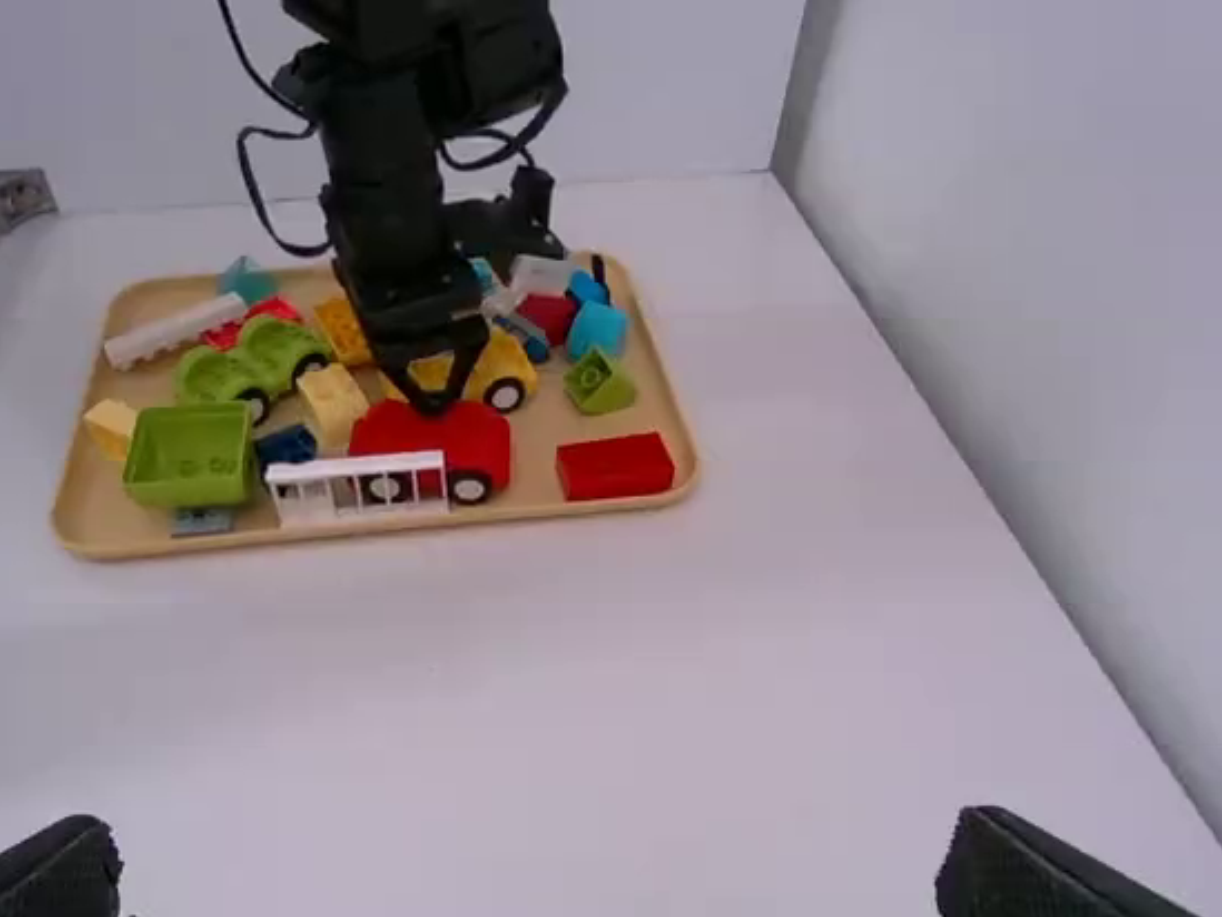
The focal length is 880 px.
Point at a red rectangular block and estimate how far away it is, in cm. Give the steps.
Location: (624, 466)
Edge pixels: (560, 474), (671, 461)
Size in pixels = sqrt((671 - 560)**2 + (474 - 461)**2) = 112 px
Physical size ~ 6.6 cm
Depth = focal length * physical size / size in pixels = 880 * 6.6 / 112 = 51.9 cm
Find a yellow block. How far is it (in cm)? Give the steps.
Location: (337, 403)
Edge pixels: (311, 415), (363, 395)
Size in pixels = sqrt((363 - 311)**2 + (415 - 395)**2) = 56 px
Physical size ~ 3.4 cm
Depth = focal length * physical size / size in pixels = 880 * 3.4 / 56 = 53.4 cm
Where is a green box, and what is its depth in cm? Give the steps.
Location: (188, 459)
Edge pixels: (127, 459), (247, 454)
Size in pixels = sqrt((247 - 127)**2 + (459 - 454)**2) = 120 px
Physical size ~ 6.4 cm
Depth = focal length * physical size / size in pixels = 880 * 6.4 / 120 = 46.9 cm
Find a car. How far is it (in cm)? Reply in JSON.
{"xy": [470, 432], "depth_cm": 51.7}
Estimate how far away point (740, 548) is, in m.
0.506
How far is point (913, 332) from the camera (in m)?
0.643
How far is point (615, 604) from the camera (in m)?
0.478
